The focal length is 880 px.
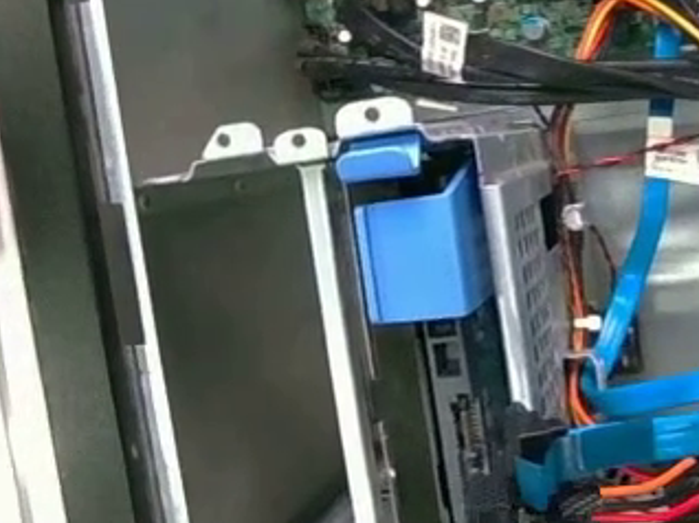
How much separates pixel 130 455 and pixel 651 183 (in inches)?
6.25

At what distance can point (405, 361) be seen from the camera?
197 mm

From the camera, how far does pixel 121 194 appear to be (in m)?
0.20

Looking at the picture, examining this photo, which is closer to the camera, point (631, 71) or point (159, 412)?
point (159, 412)

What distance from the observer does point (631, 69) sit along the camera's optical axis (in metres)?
0.24

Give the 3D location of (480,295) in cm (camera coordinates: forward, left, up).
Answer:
(19.1, -2.9, -0.7)

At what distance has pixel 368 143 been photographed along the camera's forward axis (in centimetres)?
18.8

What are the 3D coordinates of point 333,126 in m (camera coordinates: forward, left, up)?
(0.348, 0.006, 0.054)

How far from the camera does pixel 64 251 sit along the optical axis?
20.1cm

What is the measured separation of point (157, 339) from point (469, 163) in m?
0.08

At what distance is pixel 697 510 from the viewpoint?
17.9cm

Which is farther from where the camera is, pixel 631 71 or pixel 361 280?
pixel 631 71

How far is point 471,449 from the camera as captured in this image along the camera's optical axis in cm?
19.6

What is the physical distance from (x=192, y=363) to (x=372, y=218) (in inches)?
3.43

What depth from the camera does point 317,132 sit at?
0.19 m

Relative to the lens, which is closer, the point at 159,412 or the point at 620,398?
the point at 159,412

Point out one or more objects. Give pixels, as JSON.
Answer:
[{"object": "looping blue cable", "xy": [664, 401]}]

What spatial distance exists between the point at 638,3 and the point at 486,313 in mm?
124
